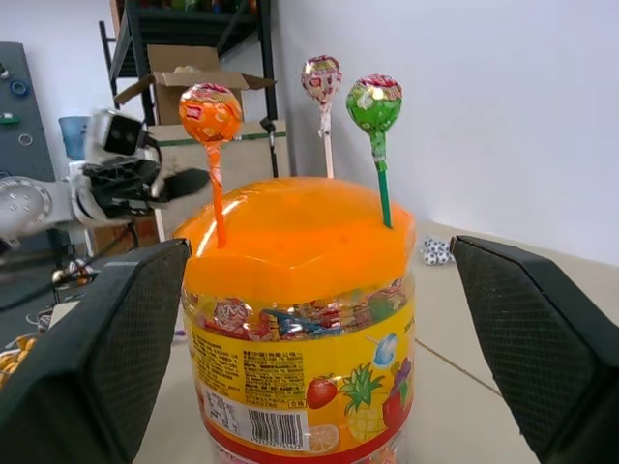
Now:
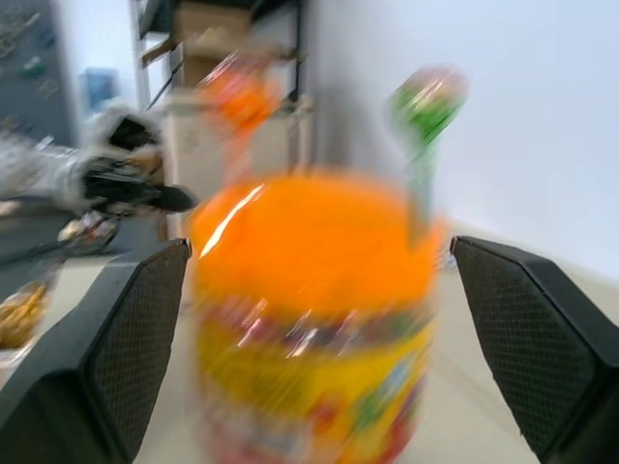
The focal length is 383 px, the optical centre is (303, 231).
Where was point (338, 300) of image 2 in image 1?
[324, 282]
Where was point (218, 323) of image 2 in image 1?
[215, 322]
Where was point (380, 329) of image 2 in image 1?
[366, 306]
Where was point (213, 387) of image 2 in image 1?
[216, 387]
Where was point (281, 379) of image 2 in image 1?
[280, 366]
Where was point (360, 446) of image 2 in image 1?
[362, 424]
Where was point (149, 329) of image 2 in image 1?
on the gripper
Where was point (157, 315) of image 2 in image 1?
on the gripper
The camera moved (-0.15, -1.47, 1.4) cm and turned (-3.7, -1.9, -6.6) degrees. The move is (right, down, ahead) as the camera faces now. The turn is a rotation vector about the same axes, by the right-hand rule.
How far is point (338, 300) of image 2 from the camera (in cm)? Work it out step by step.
Same point in image 1: (324, 282)
Lens distortion: small
Without the rotation = (324, 282) rotated by (3.7, 1.9, 6.6) degrees = (332, 260)
Disparity in y = 260 − 300 = -40 px
Pixels from centre = 260 − 231 = 29 px
Depth = (focal length × move down − pixels from centre × move ahead) / disparity = (383 × (-1.47) − 29 × 1.4) / (-40) = (-563.01 − 40.6) / (-40) = -603.61 / (-40) = 15.1 cm
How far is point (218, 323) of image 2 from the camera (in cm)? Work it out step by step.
Same point in image 1: (215, 322)
Lens distortion: small
Without the rotation = (215, 322) rotated by (3.7, 1.9, 6.6) degrees = (221, 286)
Disparity in y = 286 − 323 = -37 px
Pixels from centre = 286 − 231 = 55 px
Depth = (focal length × move down − pixels from centre × move ahead) / disparity = (383 × (-1.47) − 55 × 1.4) / (-37) = (-563.01 − 77) / (-37) = -640.01 / (-37) = 17.3 cm
